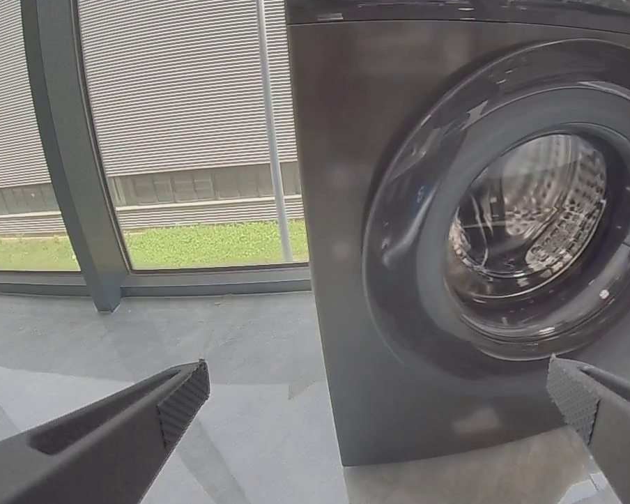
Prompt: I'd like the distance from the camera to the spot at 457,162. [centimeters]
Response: 32.0

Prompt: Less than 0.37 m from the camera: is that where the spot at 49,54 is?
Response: no

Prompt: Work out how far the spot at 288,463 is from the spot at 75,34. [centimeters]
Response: 121.4

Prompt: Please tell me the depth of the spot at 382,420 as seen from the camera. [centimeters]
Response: 54.9

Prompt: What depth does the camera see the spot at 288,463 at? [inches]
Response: 26.3

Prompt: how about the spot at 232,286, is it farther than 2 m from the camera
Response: no

